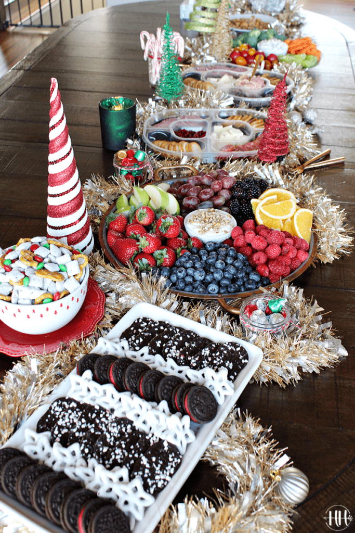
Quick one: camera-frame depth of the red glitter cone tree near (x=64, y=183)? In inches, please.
I'd estimate 42.4 in.
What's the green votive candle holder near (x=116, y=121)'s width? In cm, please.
Maybe 8.1 cm.
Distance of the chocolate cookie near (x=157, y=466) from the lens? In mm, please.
The chocolate cookie near (x=157, y=466) sits about 833 mm away.
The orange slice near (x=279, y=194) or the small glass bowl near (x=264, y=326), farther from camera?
The orange slice is further.
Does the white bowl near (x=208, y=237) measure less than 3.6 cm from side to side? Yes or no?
No.
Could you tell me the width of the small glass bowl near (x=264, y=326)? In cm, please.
7.7 cm, roughly.
